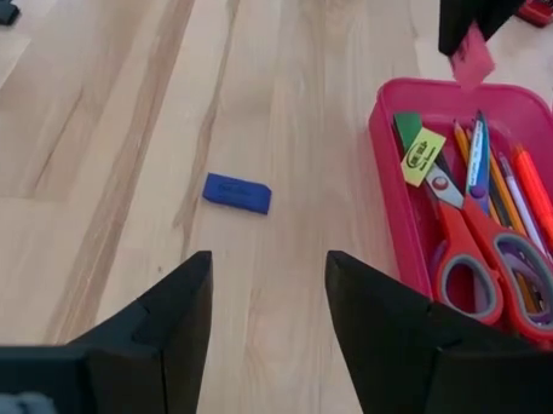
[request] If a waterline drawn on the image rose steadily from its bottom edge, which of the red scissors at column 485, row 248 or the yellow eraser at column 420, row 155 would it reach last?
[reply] the yellow eraser
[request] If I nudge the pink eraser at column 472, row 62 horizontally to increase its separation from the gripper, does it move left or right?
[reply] right
